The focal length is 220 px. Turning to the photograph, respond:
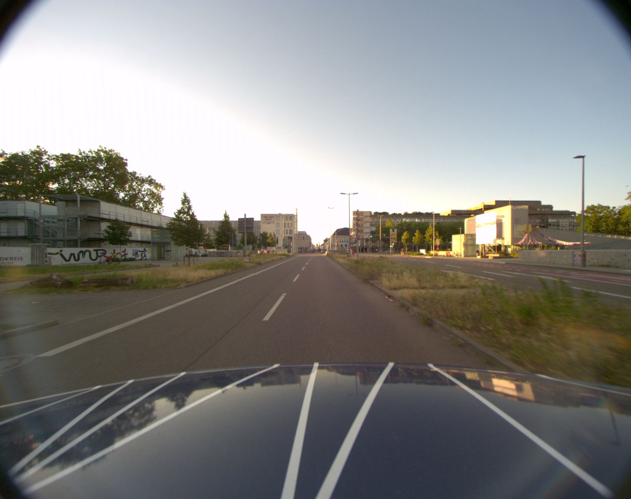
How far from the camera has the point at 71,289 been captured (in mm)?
9437

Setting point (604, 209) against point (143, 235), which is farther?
point (604, 209)

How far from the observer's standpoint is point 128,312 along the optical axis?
658 cm

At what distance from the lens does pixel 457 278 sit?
27.9 feet

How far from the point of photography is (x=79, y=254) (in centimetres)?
2808

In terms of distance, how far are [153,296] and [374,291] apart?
858 cm

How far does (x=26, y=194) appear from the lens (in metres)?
42.5

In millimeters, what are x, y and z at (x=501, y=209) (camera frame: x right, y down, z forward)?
(53309, -12186, 64015)

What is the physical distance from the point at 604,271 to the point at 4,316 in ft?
93.8

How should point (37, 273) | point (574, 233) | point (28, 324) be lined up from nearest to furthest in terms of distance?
point (28, 324) < point (37, 273) < point (574, 233)

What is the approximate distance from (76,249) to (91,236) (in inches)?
187

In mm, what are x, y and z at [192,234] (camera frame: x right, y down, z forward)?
(-10292, -1449, 18375)

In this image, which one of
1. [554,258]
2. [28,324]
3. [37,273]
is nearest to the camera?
[28,324]

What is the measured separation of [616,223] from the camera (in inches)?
2699

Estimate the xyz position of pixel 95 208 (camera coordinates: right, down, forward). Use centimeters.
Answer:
(-3151, -623, 3161)

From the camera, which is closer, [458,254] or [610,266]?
[610,266]

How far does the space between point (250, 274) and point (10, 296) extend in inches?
394

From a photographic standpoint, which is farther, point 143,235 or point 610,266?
point 143,235

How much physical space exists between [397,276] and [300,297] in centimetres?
417

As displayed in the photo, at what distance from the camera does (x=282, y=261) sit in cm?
3107

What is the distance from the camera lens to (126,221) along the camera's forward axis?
3587 cm

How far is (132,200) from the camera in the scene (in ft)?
151

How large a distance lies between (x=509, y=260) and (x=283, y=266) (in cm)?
2845
